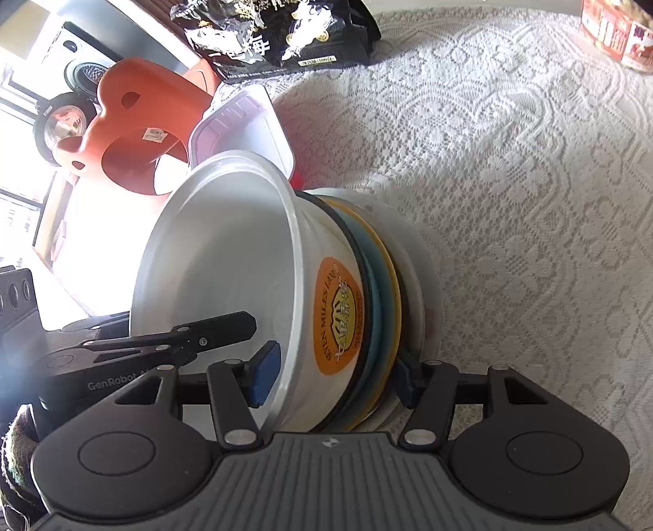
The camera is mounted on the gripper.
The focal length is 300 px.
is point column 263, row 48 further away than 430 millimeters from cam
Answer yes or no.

no

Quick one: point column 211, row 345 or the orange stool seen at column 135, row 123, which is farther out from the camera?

the orange stool seen at column 135, row 123

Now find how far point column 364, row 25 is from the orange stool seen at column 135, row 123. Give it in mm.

approx. 425 millimeters

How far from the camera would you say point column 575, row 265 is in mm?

approx. 178 millimeters

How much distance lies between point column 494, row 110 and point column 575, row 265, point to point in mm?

approx. 156 millimeters

